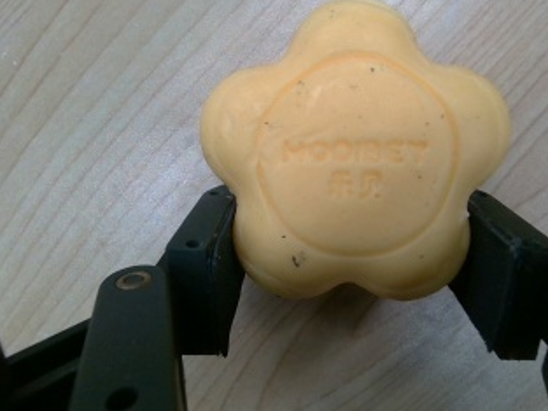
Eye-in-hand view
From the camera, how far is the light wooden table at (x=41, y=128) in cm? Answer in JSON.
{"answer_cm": 11.5}
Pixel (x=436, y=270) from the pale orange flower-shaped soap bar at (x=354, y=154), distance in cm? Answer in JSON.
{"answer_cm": 2.6}
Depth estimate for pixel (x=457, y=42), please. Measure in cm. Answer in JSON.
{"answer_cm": 9.7}
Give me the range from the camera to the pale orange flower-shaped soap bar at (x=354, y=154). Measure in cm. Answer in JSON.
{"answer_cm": 6.0}
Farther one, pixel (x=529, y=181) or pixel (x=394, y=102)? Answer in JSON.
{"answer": "pixel (x=529, y=181)"}
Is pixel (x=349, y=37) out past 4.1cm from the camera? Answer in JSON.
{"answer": true}
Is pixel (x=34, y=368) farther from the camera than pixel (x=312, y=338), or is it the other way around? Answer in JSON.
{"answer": "pixel (x=312, y=338)"}
